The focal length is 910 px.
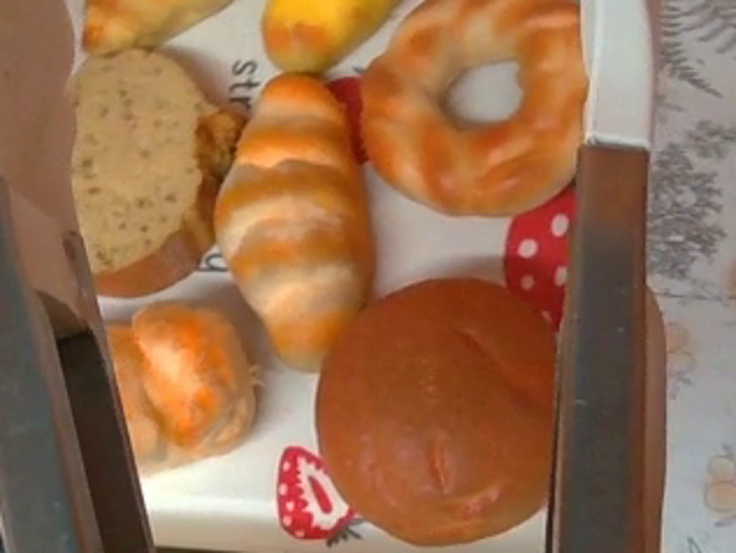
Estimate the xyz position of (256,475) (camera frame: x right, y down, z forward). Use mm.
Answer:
(-44, 77, 348)

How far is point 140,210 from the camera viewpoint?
379 millimetres

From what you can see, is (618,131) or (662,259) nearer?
(618,131)

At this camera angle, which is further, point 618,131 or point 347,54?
point 347,54

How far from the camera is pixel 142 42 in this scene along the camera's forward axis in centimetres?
42.9

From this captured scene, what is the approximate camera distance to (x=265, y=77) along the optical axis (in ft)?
1.383

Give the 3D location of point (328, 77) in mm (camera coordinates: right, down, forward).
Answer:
(-18, -89, 414)

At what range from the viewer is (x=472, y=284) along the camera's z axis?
323 mm

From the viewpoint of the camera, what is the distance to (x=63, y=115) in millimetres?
105

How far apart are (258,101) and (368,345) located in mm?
135

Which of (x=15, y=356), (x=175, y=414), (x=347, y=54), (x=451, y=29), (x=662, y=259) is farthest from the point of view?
(x=347, y=54)

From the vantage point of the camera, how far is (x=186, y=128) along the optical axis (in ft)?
1.280

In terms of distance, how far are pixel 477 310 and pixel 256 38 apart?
0.637 feet

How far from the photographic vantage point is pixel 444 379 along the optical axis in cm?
29.6

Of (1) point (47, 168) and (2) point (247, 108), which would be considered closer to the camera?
(1) point (47, 168)

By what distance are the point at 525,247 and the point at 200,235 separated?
135mm

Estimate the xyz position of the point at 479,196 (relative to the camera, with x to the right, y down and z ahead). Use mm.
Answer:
(42, -30, 351)

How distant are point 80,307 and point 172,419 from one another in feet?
0.798

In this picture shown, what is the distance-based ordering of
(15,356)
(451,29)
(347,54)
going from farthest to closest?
1. (347,54)
2. (451,29)
3. (15,356)

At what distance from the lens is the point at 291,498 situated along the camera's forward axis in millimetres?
342

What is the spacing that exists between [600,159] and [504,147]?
0.884 feet

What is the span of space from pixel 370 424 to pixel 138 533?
213 mm

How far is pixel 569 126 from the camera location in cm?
34.5
